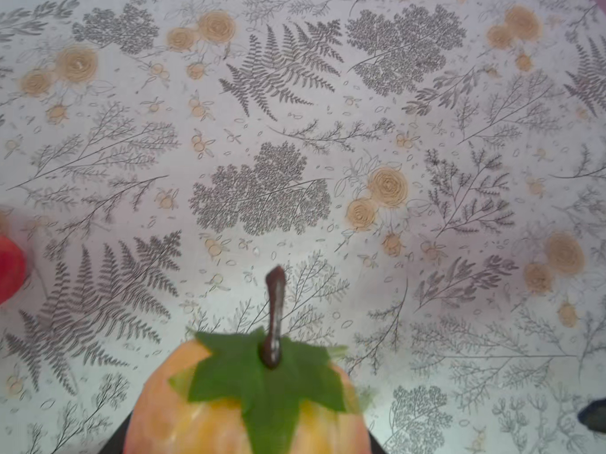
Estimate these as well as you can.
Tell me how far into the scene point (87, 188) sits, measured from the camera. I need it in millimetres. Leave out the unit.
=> 237
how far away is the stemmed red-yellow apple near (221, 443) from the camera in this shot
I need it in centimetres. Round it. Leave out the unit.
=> 6
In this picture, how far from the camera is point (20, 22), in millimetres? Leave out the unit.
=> 262
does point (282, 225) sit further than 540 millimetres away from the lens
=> Nope.
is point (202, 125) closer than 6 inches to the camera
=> Nope.
